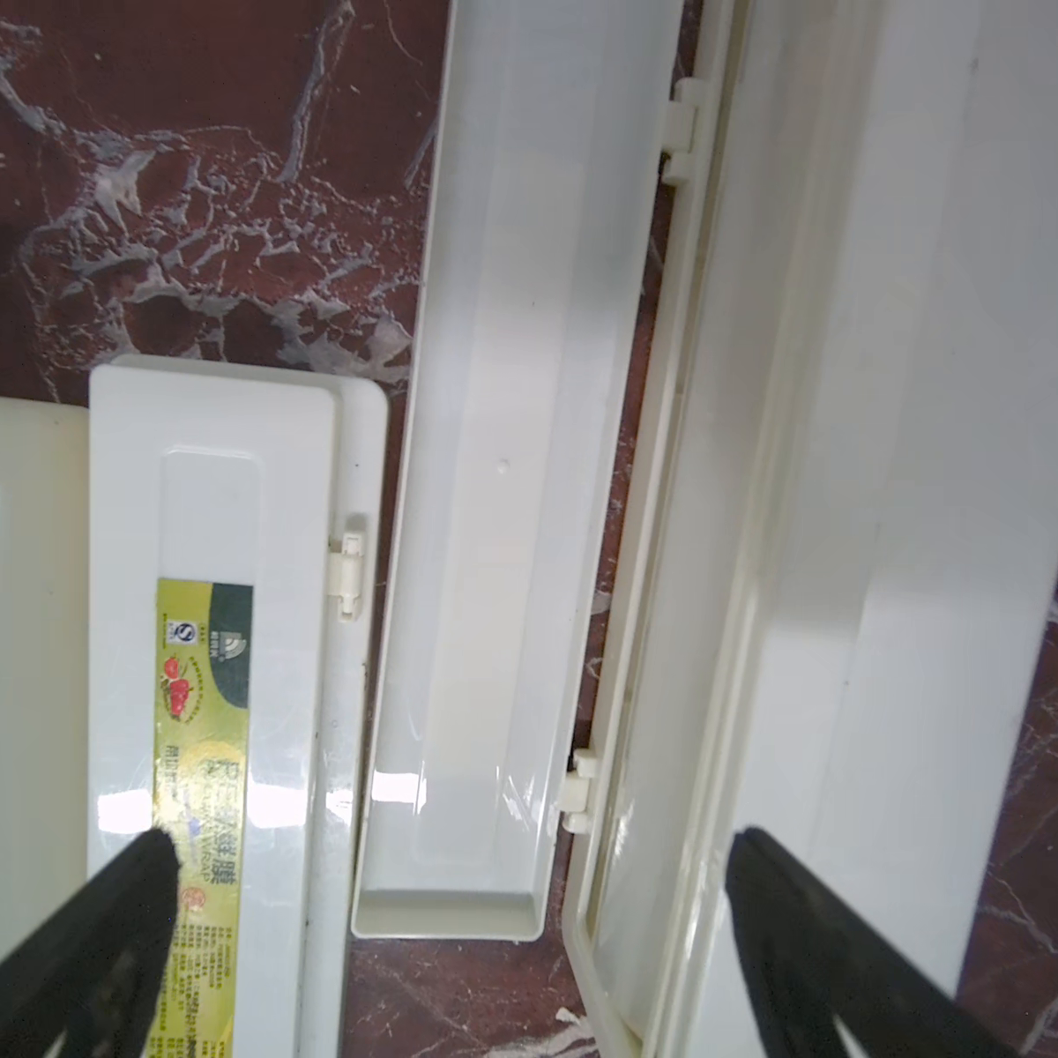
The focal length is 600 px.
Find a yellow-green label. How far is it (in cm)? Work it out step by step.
Pixel: (202, 611)
Opposite edges: (155, 818), (242, 821)
Span in pixels = √((242 − 155)² + (821 − 818)²) = 87 px
True span ≈ 2.9 cm
Distance from the camera = focal length × true span / span in pixels = 600 × 2.9 / 87 = 20.0 cm
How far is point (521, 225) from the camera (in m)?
0.210
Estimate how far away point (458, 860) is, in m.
0.238
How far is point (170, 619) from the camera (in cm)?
19.1
